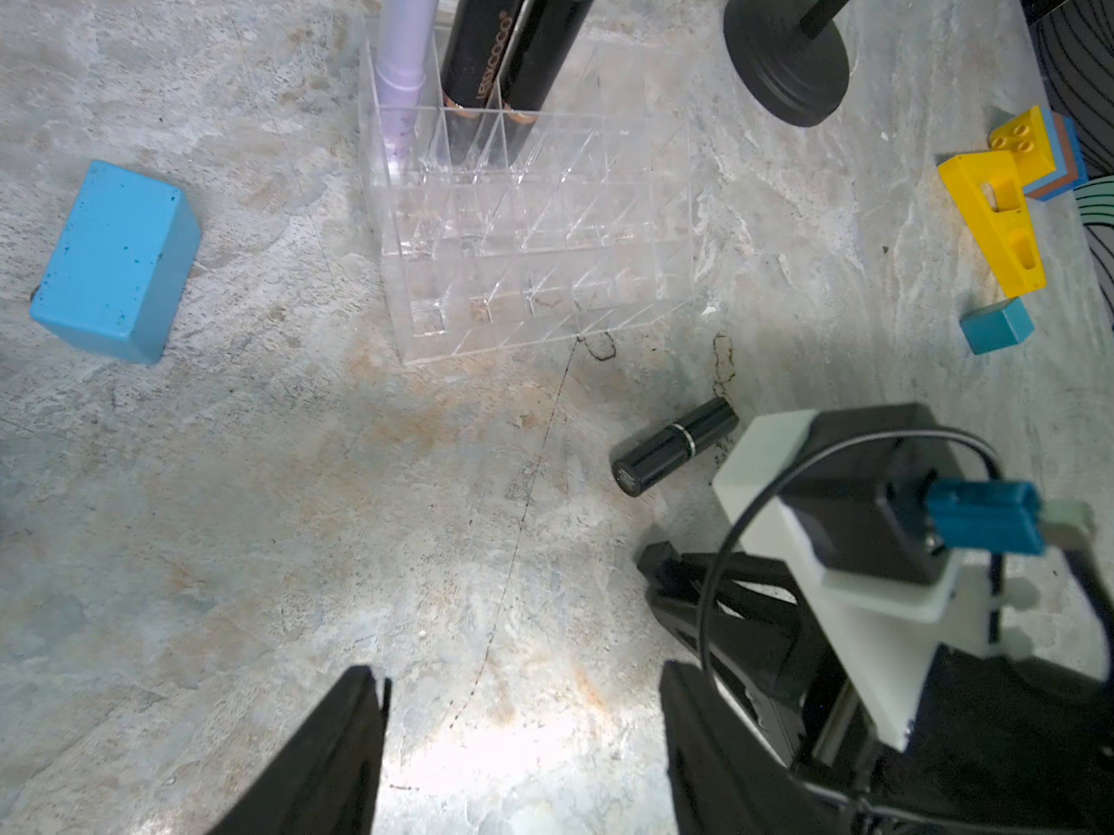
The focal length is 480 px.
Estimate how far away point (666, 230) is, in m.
0.293
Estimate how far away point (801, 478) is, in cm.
13.4
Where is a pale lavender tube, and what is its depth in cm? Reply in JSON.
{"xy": [405, 62], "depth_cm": 16.0}
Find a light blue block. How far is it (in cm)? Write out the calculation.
Position in the image: (107, 298)
Edge pixels: (89, 350), (149, 178)
Span in the image = sqrt((149 - 89)^2 + (350 - 178)^2) = 182 px
True span: about 6.0 cm
Depth = focal length * true span / span in the image = 480 * 6.0 / 182 = 15.8 cm
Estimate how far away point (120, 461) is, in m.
0.175
